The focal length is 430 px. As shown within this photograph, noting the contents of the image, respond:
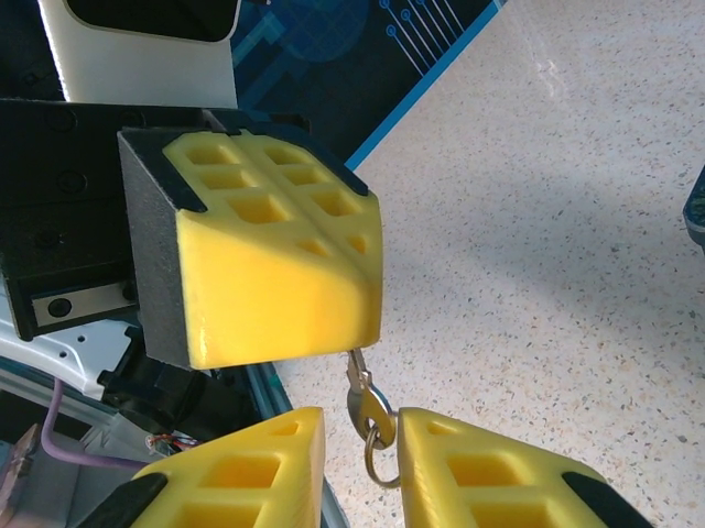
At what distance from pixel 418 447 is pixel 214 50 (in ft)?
0.40

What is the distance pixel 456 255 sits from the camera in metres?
0.41

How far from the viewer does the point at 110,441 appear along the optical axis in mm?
663

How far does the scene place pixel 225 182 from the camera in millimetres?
94

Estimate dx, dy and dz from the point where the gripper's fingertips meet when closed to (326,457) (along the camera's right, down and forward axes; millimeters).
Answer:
(-25, 128, 276)

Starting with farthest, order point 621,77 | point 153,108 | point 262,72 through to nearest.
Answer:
point 262,72 > point 621,77 > point 153,108

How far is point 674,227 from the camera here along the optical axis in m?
0.29

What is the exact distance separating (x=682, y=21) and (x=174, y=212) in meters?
0.53

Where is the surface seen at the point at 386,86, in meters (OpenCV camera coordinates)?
(0.056, -0.323, 0.760)

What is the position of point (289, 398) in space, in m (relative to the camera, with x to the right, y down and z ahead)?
(-0.068, 0.136, 0.450)

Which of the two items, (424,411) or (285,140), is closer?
(424,411)

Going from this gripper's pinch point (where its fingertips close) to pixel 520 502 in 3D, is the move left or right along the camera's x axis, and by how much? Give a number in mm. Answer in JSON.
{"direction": "right", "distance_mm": 21}

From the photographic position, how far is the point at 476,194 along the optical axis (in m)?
0.45

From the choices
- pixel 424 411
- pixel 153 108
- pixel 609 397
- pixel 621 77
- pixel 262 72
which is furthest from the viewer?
pixel 262 72

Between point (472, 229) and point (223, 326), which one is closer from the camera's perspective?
point (223, 326)

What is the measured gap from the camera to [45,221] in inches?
4.29

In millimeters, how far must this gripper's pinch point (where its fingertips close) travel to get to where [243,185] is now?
60

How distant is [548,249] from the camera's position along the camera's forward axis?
0.35 meters

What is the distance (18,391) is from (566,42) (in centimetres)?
86.8

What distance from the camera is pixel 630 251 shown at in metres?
0.30

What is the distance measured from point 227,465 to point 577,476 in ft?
0.18

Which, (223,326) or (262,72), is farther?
(262,72)

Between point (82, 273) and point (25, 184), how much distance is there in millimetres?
32

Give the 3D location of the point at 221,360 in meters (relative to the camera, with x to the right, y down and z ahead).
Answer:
(-0.026, 0.018, 0.085)

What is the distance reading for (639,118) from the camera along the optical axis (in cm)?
36.8

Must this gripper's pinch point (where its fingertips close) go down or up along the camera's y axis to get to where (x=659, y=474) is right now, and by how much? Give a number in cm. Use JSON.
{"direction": "down", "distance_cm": 7.0}

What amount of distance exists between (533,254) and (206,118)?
0.30 meters
